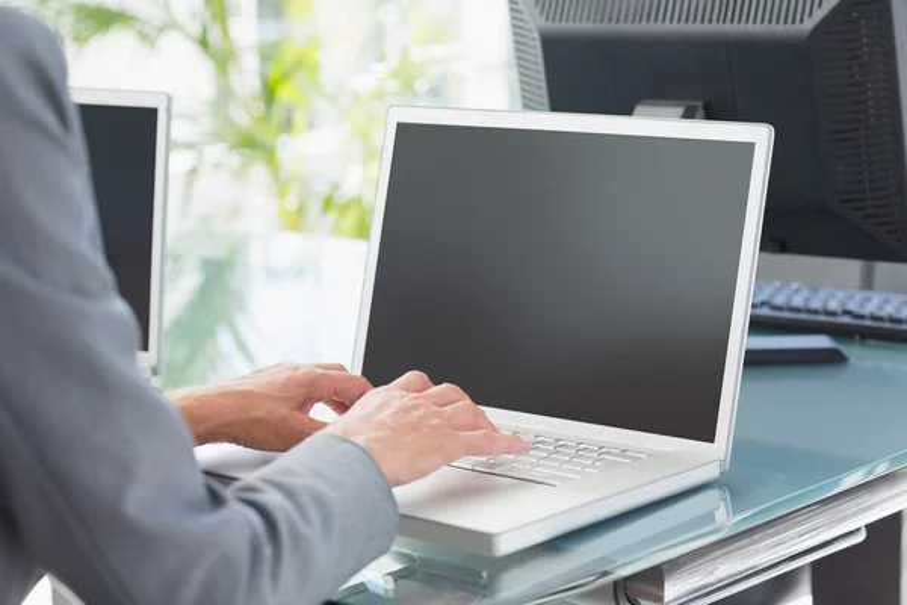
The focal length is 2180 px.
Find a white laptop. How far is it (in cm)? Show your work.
Location: (564, 307)
Endpoints: (534, 543), (591, 117)
Size in pixels = √((591 − 534)² + (543 − 117)²) = 430 px
Physical size ≈ 33.4 cm
Depth = focal length × physical size / size in pixels = 2180 × 33.4 / 430 = 169.3 cm
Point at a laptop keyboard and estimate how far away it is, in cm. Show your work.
Location: (554, 462)
Endpoints: (452, 466), (646, 456)
Size in pixels = √((646 − 452)² + (466 − 456)²) = 194 px
Physical size ≈ 14.3 cm
Depth = focal length × physical size / size in pixels = 2180 × 14.3 / 194 = 160.7 cm
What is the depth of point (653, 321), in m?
1.659
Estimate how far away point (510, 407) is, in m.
1.711
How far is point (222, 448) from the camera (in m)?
1.668
